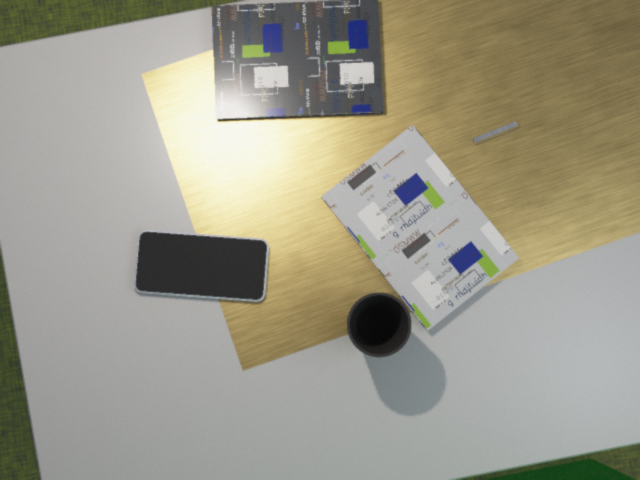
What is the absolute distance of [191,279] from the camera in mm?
1332

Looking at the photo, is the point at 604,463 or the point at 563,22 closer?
the point at 563,22

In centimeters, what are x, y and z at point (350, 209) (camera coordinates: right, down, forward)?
(3.4, -3.4, 133.4)

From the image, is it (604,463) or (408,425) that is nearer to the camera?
(408,425)

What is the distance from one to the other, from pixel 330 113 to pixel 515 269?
269 millimetres

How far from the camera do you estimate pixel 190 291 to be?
133.1 cm

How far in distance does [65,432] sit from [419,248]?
1.440 ft

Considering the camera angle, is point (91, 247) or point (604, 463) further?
point (604, 463)

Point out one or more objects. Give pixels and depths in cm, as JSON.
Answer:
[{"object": "book", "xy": [297, 59], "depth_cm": 134.5}]

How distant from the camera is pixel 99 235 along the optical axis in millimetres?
1345

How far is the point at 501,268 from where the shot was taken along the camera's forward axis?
1329 millimetres

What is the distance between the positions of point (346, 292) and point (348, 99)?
214mm

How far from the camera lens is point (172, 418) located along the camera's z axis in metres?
1.330

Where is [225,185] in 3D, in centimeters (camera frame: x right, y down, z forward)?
(-10.5, -6.1, 134.8)

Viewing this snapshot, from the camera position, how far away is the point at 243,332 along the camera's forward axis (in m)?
1.336

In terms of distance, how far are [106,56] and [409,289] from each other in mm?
429

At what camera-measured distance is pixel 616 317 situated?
4.391 feet

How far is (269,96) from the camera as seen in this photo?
1341mm
